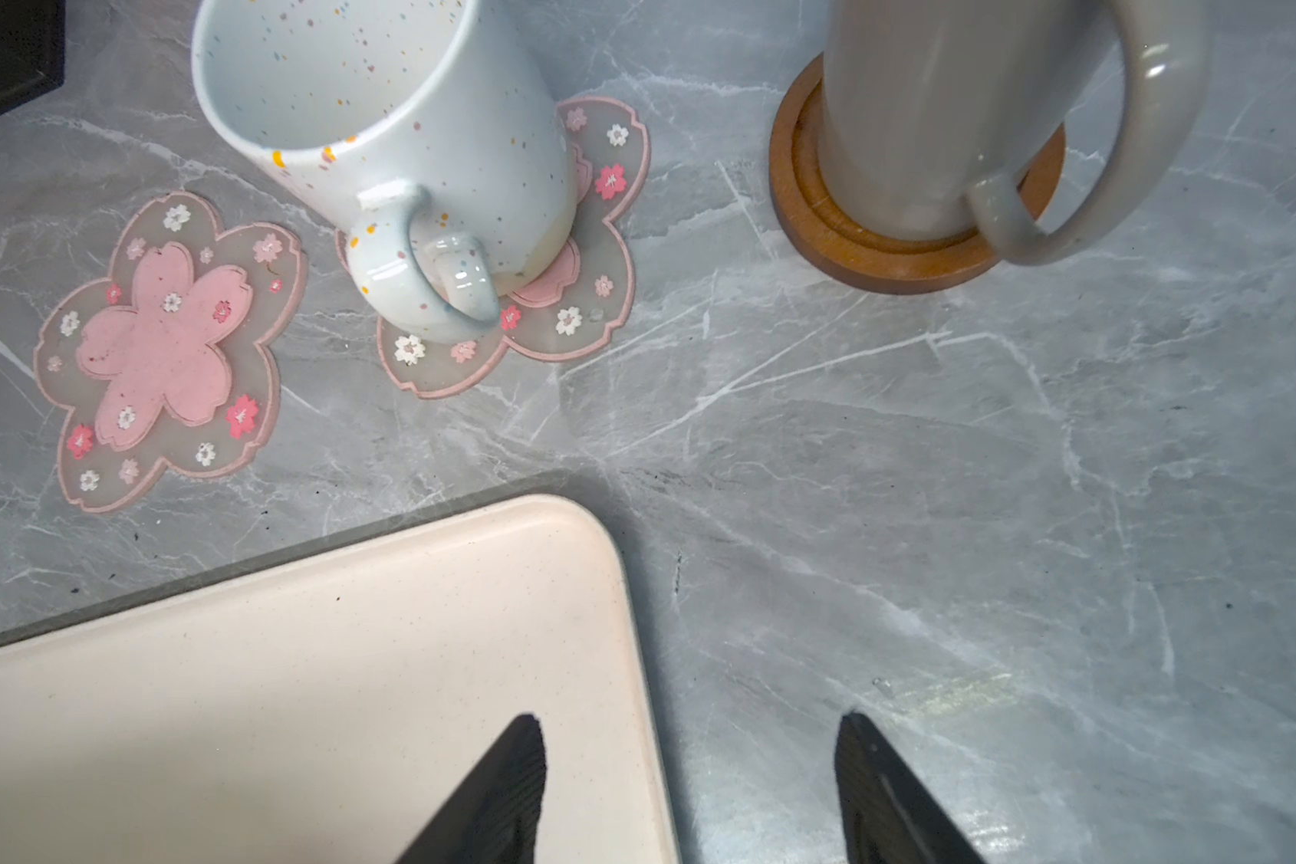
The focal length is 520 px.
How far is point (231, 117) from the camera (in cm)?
14.9
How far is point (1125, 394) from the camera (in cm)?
18.3
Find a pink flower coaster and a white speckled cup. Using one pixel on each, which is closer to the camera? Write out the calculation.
Pink flower coaster: at (156, 366), depth ≈ 25.4 cm
White speckled cup: at (361, 87), depth ≈ 19.7 cm
Depths: 19.7 < 25.4
Closer: white speckled cup
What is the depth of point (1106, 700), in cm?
16.7
